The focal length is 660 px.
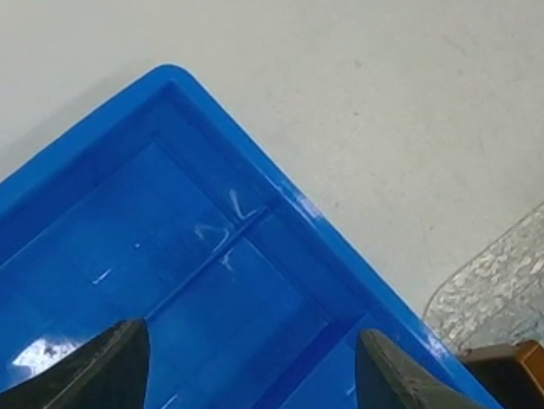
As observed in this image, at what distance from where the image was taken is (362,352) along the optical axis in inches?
5.43

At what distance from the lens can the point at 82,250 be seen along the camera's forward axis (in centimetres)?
38.8

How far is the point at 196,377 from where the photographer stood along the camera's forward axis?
1.265 ft

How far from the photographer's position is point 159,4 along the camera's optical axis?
45.6 centimetres

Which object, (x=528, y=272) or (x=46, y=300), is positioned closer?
(x=46, y=300)

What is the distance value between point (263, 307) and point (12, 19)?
0.239 metres

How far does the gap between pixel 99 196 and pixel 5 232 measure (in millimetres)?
78

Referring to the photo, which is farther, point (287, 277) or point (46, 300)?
point (287, 277)

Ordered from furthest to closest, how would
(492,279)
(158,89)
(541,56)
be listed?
(541,56) → (492,279) → (158,89)

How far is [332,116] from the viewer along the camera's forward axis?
0.471 m

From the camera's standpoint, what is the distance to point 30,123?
40.7 centimetres

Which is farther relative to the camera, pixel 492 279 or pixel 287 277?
pixel 492 279

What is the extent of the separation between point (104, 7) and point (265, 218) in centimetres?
18.5

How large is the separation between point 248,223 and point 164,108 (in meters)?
0.080

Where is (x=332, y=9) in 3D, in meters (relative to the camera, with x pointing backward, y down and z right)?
(-0.497, -0.142, 0.044)

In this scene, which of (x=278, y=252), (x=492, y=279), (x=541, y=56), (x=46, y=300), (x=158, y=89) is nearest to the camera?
(x=158, y=89)

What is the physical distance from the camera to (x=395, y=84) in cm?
49.5

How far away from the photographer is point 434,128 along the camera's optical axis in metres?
0.494

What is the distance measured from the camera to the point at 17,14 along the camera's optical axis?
16.68 inches

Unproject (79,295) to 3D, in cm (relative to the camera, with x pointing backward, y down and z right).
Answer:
(-38.0, 5.3, -11.2)

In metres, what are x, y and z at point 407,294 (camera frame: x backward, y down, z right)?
(-0.448, 0.062, 0.093)

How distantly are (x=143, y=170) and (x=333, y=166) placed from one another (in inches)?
5.19

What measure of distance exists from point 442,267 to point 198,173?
18.6 centimetres
